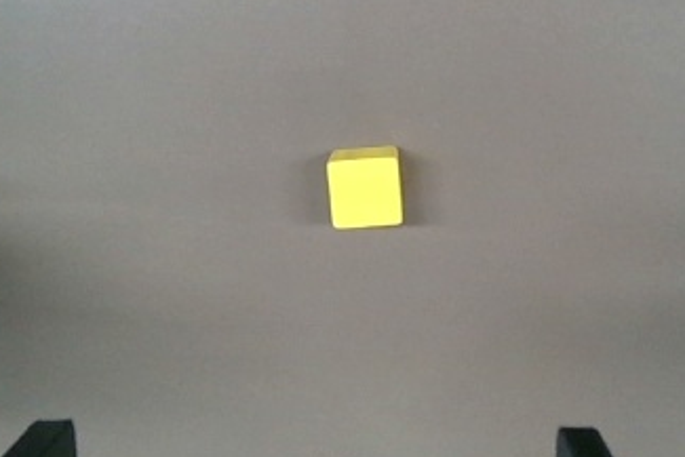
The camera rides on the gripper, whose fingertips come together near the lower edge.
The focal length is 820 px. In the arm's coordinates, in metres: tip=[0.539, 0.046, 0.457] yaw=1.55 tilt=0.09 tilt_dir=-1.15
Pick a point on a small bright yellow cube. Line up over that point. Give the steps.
Small bright yellow cube: pixel (361, 177)
Where the gripper would land: (405, 136)
Error right in the picture ≈ -0.029 m
Error up in the picture ≈ -0.021 m
Picture right, in the arm's axes = (cos(yaw), sin(yaw)) = (cos(1.55), sin(1.55)) = (0.021, 1.000)
Picture up, in the arm's axes = (-sin(yaw), cos(yaw)) = (-1.000, 0.021)
Move = error right * picture right + error up * picture up = -0.029 * (0.021, 1.000) + (-0.021) * (-1.000, 0.021) = (0.020, -0.029) m
New position = tip + move = (0.539, 0.046) + (0.020, -0.029) = (0.559, 0.017) m
Distance to move = sqrt(0.020^2 + (-0.029)^2) = 0.035 m
Lined up before the move (within 0.02 m)? 0.035 >= 0.02, so no
